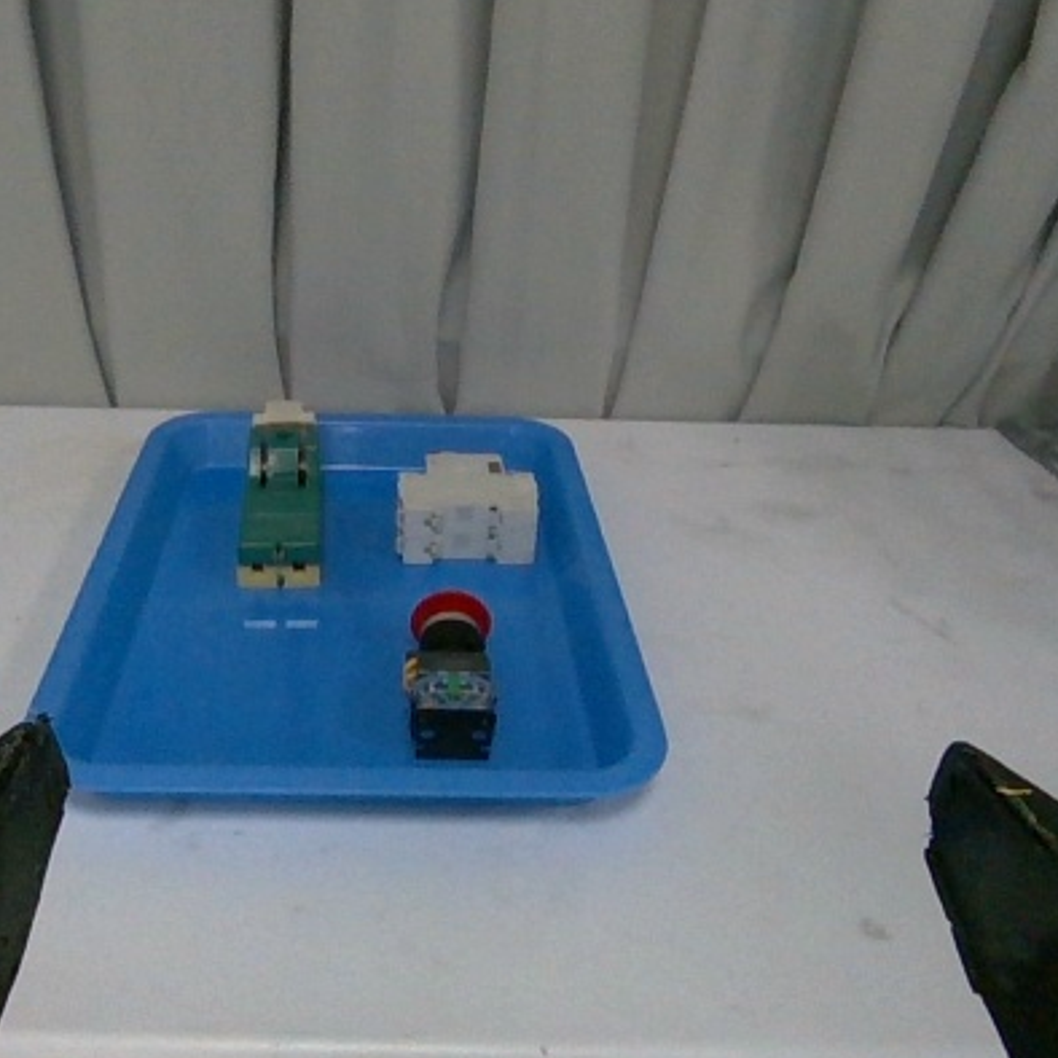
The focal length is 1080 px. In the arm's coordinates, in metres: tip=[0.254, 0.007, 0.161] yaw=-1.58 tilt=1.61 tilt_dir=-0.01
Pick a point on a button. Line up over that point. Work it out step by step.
Button: pixel (452, 672)
Going straight down, the gripper lands: below the picture
Offset right in the picture ~ 0.025 m
Offset up in the picture ~ 0.294 m
Picture right, in the arm's axes = (cos(yaw), sin(yaw)) = (cos(-1.58), sin(-1.58)) = (-0.009, -1.000)
Picture up, in the arm's axes = (-sin(yaw), cos(yaw)) = (1.000, -0.009)
Move = offset right * picture right + offset up * picture up = 0.025 * (-0.009, -1.000) + 0.294 * (1.000, -0.009) = (0.294, -0.028) m
New position = tip + move = (0.254, 0.007) + (0.294, -0.028) = (0.548, -0.021) m
Length of the move = sqrt(0.294**2 + (-0.028)**2) = 0.295 m
Lined up before the move (within 0.02 m)? 0.295 >= 0.02, so no
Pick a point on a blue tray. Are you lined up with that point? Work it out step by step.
Blue tray: pixel (173, 683)
Going straight down, the gripper lands: below the picture
Offset right in the picture ~ -0.102 m
Offset up in the picture ~ 0.327 m
Picture right, in the arm's axes = (cos(yaw), sin(yaw)) = (cos(-1.58), sin(-1.58)) = (-0.009, -1.000)
Picture up, in the arm's axes = (-sin(yaw), cos(yaw)) = (1.000, -0.009)
Move = offset right * picture right + offset up * picture up = -0.102 * (-0.009, -1.000) + 0.327 * (1.000, -0.009) = (0.328, 0.099) m
New position = tip + move = (0.254, 0.007) + (0.328, 0.099) = (0.582, 0.106) m
Length of the move = sqrt(0.328**2 + 0.099**2) = 0.343 m
Lined up (within 0.02 m)? 0.343 >= 0.02, so no
